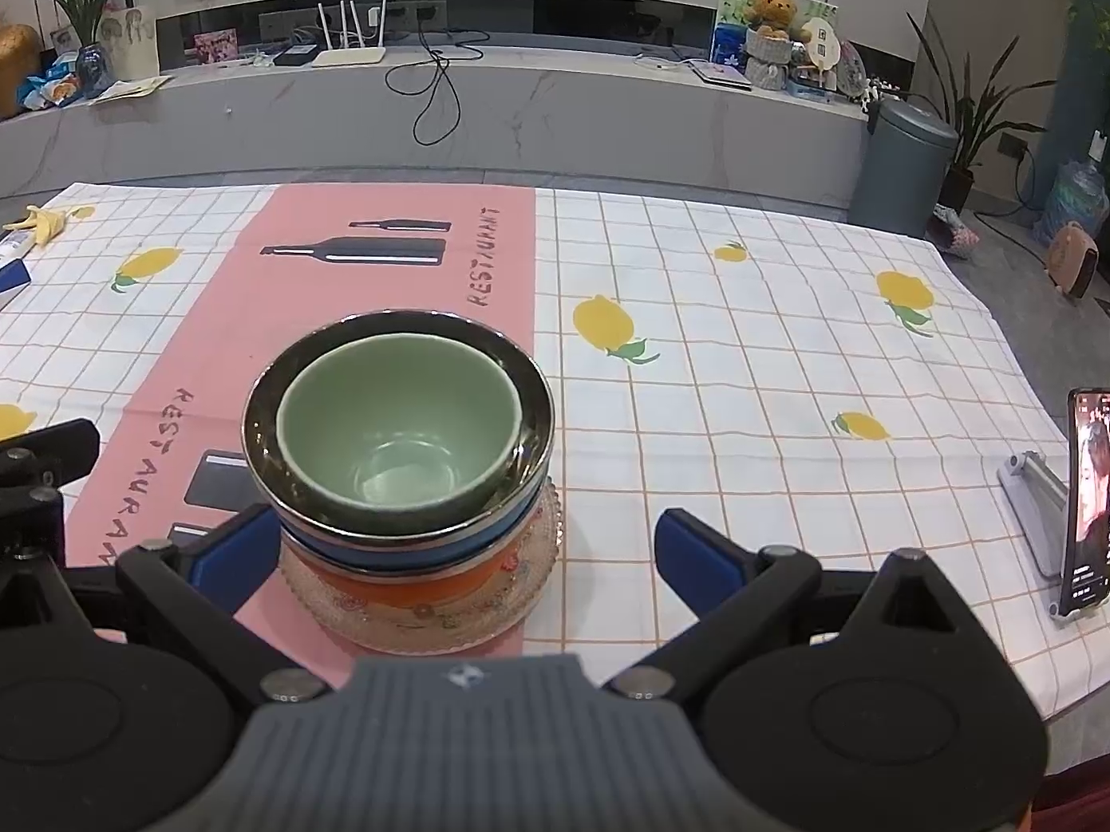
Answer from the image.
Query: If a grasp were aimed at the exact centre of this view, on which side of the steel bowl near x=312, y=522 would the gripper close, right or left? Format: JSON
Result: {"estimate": "right"}
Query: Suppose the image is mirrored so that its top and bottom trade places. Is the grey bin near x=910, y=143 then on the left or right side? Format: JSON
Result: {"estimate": "right"}
